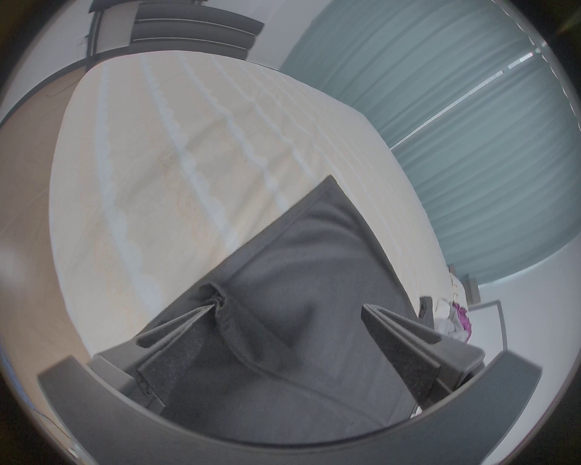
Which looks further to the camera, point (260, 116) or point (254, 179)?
point (260, 116)

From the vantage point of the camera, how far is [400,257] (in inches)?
12.80

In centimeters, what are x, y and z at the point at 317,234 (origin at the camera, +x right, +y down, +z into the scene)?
(3.3, 0.3, 18.6)

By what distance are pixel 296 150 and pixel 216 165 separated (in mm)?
135

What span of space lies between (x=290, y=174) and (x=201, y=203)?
0.122 metres

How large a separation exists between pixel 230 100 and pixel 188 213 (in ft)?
0.700

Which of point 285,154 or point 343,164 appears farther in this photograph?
point 343,164

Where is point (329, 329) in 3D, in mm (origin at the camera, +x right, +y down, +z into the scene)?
(43, 104, 148)

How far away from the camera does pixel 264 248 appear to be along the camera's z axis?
0.144 m

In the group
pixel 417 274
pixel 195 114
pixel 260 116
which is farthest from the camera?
pixel 417 274

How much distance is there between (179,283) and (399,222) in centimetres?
50.7

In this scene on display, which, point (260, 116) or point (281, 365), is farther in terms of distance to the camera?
point (260, 116)

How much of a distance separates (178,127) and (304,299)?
0.759 ft

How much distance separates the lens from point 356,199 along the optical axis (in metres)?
0.284

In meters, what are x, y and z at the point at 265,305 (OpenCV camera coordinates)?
(-0.020, 0.061, 0.123)

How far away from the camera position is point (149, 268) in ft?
0.291

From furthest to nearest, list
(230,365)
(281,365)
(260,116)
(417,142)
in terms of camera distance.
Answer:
(417,142), (260,116), (281,365), (230,365)

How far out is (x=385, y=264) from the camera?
252 millimetres

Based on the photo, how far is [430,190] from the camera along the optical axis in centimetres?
108.2

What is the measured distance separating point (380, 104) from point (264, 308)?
1741mm

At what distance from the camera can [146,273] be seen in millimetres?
86

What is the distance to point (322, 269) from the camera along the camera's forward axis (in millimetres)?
171

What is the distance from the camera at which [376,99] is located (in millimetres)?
1036
